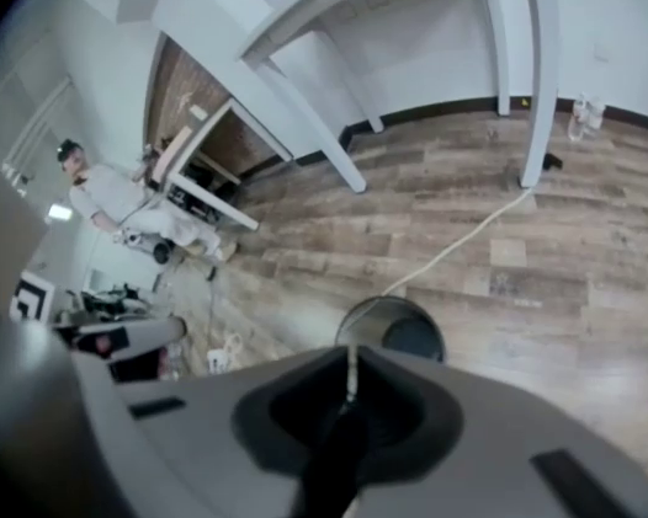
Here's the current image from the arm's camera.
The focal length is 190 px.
<question>Estimate the camera's range to the point at column 293, row 352.</question>
<answer>About 78.3 cm.</answer>
<question>What's the z-distance of the point at column 394, row 110 from the camera?</question>
<answer>About 86.0 cm.</answer>
<question>Of the point at column 308, row 171 and the point at column 393, row 147, which has the smaller depth?</question>
<answer>The point at column 393, row 147.</answer>
<question>how far away is the point at column 237, row 250 from the camera in this shot</question>
<answer>About 152.9 cm.</answer>
<question>farther from camera: the point at column 272, row 244 than the point at column 291, row 334? Reply YES or NO.</question>
<answer>YES.</answer>
